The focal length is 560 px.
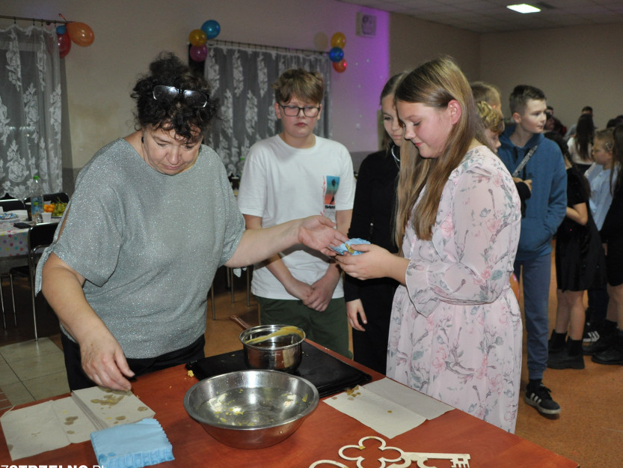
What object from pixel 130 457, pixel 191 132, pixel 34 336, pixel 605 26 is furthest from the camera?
pixel 605 26

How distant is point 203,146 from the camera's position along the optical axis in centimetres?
163

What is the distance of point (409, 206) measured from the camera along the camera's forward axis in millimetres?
1659

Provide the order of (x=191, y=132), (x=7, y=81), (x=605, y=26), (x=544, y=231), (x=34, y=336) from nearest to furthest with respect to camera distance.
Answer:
(x=191, y=132) < (x=544, y=231) < (x=34, y=336) < (x=7, y=81) < (x=605, y=26)

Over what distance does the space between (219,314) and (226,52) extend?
3.40 metres

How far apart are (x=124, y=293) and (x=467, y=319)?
904 millimetres

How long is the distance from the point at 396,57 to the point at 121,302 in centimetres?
818

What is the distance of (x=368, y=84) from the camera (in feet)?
27.8

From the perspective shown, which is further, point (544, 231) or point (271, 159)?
point (544, 231)

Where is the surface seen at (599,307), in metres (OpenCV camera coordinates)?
(2.01, 0.51, 3.83)

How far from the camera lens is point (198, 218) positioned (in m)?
1.54

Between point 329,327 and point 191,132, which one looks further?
point 329,327

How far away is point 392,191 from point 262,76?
5.19 metres

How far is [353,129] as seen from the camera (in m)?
8.33

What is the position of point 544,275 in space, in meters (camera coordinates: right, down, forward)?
(1.20, 0.22, 2.85)

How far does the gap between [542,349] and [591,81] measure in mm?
8349

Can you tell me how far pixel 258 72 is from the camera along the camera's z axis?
6794mm

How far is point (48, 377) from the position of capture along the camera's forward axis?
3.42 m

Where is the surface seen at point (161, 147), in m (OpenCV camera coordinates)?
(-0.36, -0.21, 1.36)

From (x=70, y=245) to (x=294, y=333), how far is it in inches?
23.1

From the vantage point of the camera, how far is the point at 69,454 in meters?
1.11

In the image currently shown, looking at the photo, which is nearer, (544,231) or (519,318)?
(519,318)

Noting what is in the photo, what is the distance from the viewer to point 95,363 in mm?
1155
